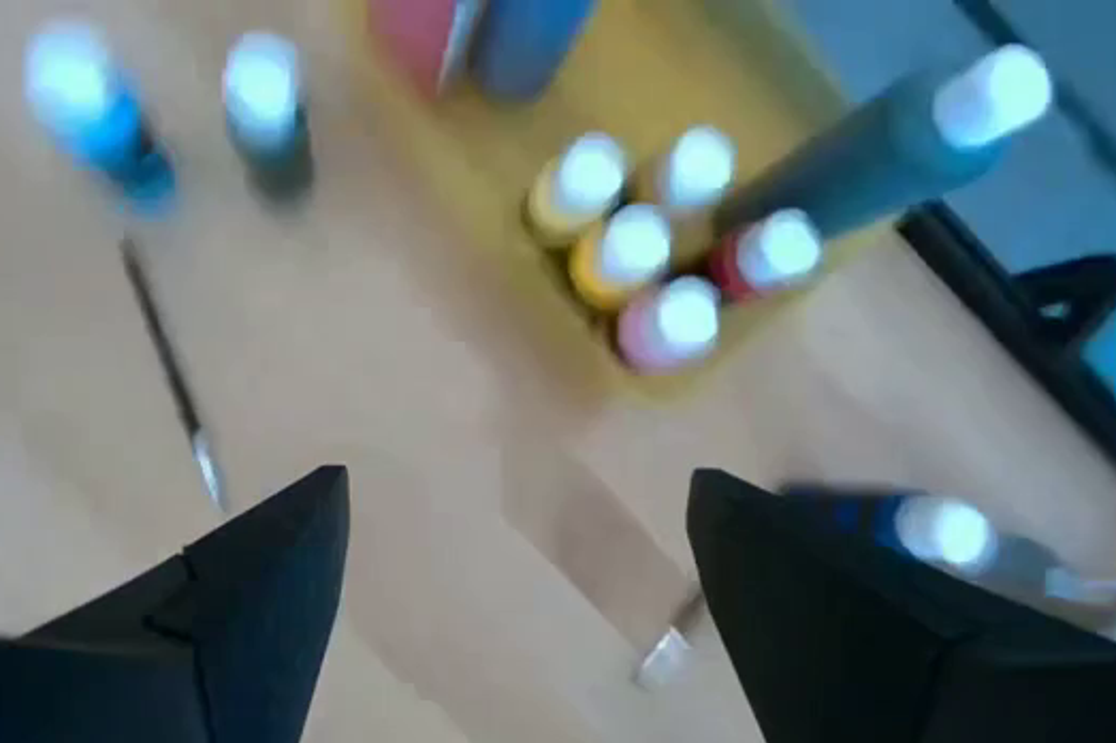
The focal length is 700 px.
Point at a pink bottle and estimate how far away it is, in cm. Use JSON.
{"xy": [666, 321], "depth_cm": 27.6}
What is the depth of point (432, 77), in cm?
34.1
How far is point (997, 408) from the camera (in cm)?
41.2
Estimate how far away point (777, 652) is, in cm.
8.2
